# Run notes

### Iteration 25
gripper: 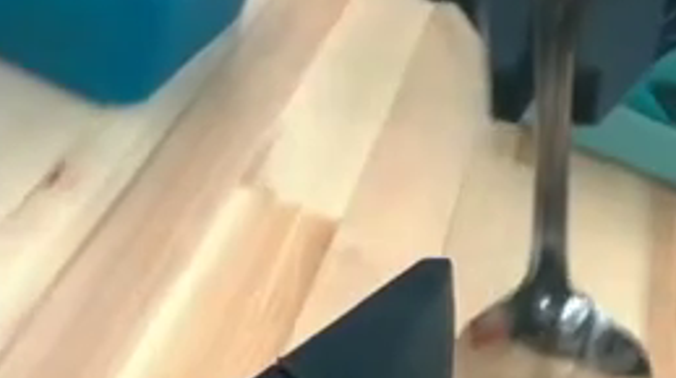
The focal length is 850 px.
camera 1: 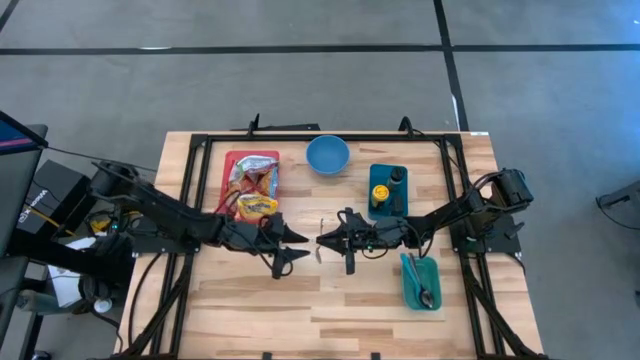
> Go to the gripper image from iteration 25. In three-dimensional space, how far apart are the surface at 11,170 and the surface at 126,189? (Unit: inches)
1.5 in.

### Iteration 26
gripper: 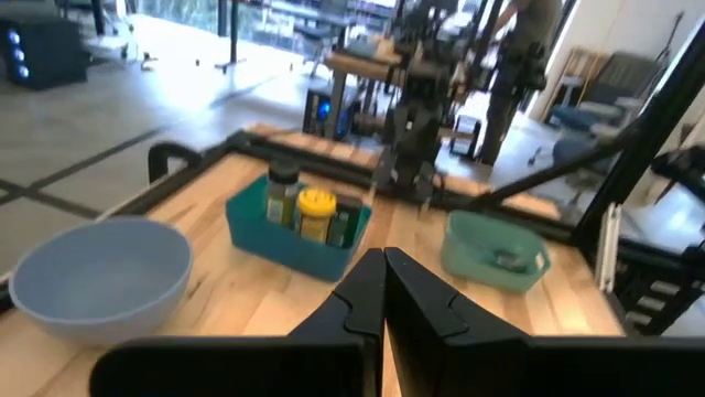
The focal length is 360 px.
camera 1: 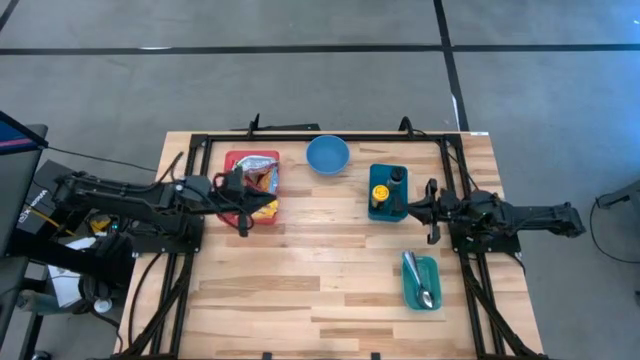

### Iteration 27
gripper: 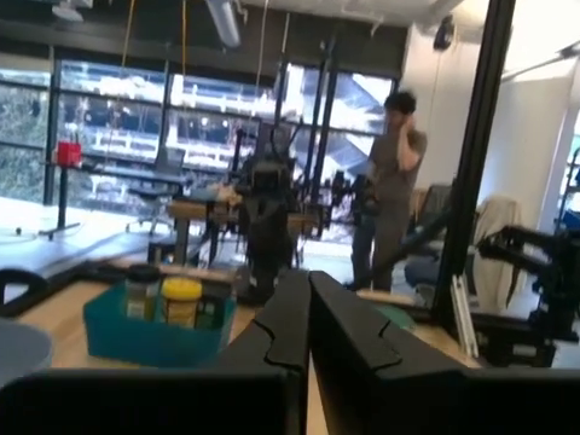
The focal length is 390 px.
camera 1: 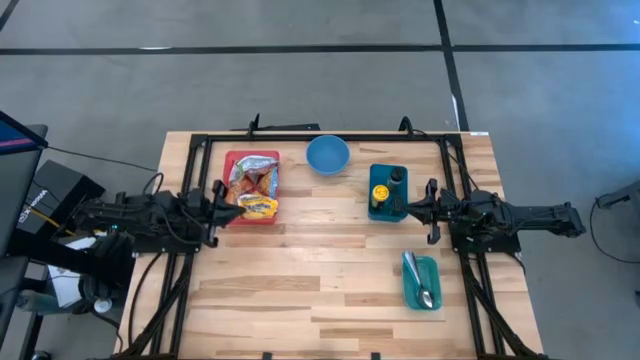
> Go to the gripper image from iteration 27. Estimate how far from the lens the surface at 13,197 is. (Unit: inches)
169.2 in.
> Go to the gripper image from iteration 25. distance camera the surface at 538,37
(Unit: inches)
4.6 in.
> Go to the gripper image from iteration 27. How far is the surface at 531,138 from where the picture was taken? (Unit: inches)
148.4 in.
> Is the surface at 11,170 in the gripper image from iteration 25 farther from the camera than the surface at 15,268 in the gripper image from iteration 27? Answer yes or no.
No.
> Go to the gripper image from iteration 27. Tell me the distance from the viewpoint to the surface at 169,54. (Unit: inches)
168.6 in.
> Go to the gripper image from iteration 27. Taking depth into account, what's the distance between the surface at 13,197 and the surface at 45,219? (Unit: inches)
19.2 in.
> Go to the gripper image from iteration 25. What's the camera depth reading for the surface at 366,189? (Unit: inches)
14.7 in.
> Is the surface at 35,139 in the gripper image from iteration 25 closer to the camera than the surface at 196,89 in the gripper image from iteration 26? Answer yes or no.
Yes.
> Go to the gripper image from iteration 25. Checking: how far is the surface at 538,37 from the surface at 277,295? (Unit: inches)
8.6 in.
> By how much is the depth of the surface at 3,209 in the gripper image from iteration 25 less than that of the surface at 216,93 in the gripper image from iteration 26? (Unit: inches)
124.7 in.
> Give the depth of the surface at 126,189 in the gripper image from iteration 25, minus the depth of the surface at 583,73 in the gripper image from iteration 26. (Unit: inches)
-125.4 in.
